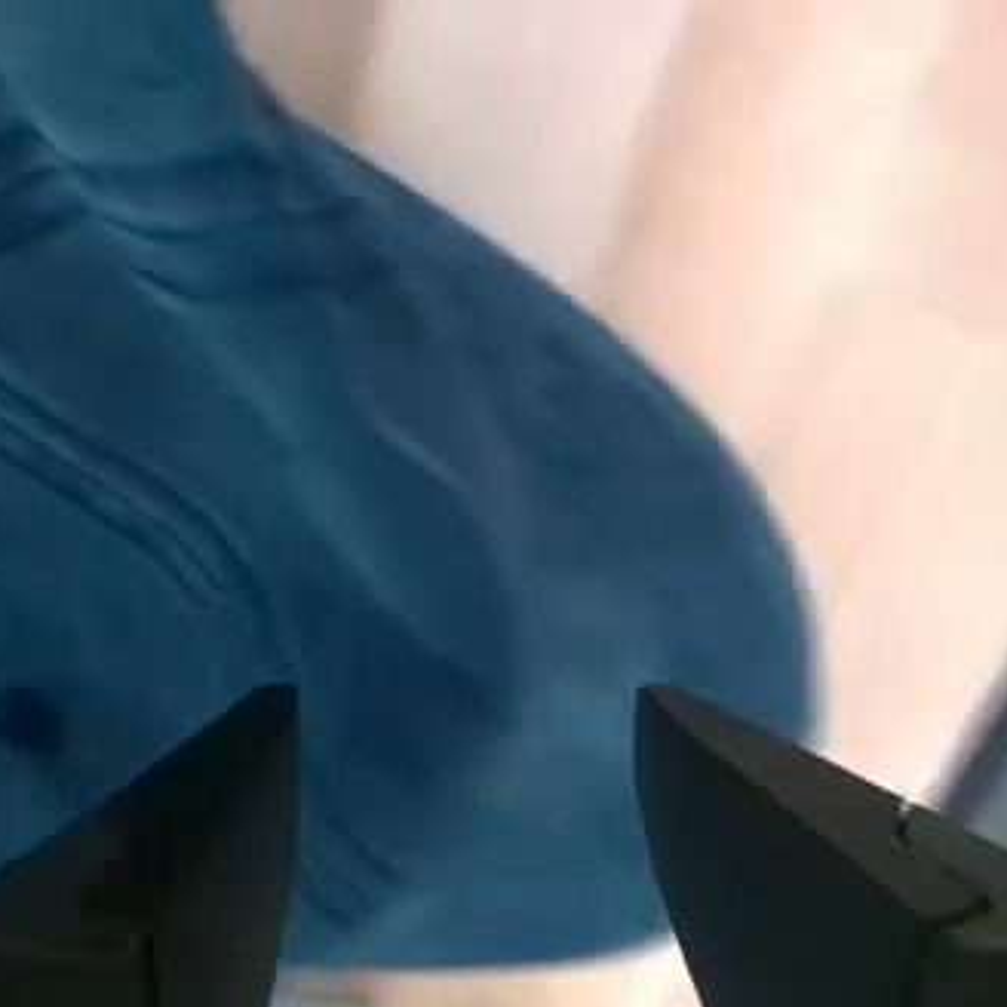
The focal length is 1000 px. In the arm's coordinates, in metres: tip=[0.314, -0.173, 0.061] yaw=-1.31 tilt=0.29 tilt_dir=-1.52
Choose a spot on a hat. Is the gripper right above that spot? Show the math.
Hat: at (112, 431)
Going straight down, the gripper lands at: (345, 542)
Offset right in the picture ~ -0.034 m
Offset up in the picture ~ 0.019 m
Picture right, in the arm's axes = (cos(yaw), sin(yaw)) = (cos(-1.31), sin(-1.31)) = (0.258, -0.966)
Picture up, in the arm's axes = (-sin(yaw), cos(yaw)) = (0.966, 0.258)
Move = offset right * picture right + offset up * picture up = -0.034 * (0.258, -0.966) + 0.019 * (0.966, 0.258) = (0.010, 0.038) m
Target = tip + move = (0.314, -0.173) + (0.010, 0.038) = (0.324, -0.135) m
Length of the move = sqrt(0.010**2 + 0.038**2) = 0.039 m
Lined up (within 0.02 m)? 0.039 >= 0.02, so no
